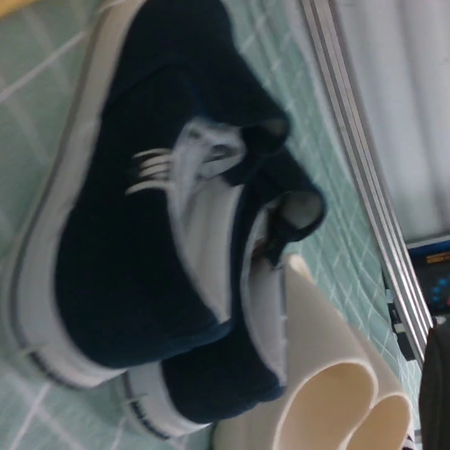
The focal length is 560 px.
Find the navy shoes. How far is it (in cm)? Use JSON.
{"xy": [143, 237], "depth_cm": 22.2}
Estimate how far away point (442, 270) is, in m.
0.840
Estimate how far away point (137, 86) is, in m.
0.267
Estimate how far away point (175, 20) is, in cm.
29.0
